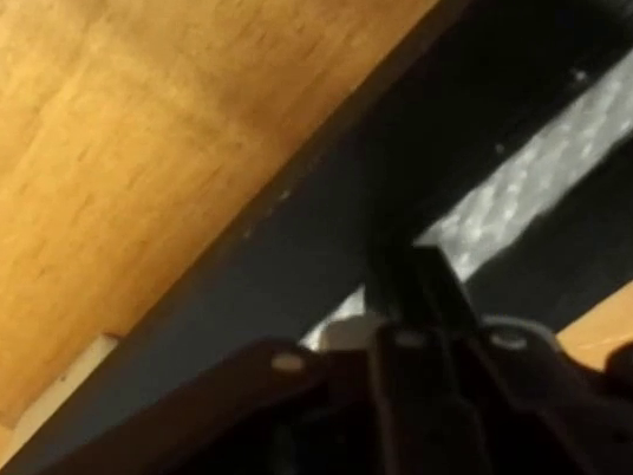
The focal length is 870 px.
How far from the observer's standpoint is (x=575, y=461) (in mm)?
97

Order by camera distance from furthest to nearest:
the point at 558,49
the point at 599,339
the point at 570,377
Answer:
the point at 599,339 > the point at 558,49 > the point at 570,377

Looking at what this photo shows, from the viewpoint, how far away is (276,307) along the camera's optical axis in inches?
7.52

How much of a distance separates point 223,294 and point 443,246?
0.05 m

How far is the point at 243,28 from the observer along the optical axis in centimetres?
21.1

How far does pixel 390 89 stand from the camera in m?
0.16

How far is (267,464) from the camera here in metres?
0.12

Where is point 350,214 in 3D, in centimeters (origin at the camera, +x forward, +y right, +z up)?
(17.6, 0.7, 0.5)

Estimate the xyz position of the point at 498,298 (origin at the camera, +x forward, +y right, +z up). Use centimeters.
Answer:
(18.8, 3.8, -1.3)

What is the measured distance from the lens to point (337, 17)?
0.21m

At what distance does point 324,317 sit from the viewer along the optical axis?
19.2 centimetres

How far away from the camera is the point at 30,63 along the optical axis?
8.62 inches

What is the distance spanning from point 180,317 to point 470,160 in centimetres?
7.4

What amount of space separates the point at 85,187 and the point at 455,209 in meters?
0.12

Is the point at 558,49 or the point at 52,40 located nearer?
the point at 558,49

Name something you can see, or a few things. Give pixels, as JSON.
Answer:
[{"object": "white rope", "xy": [630, 101]}]

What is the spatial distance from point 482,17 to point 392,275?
1.87 inches

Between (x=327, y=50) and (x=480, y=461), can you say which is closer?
(x=480, y=461)
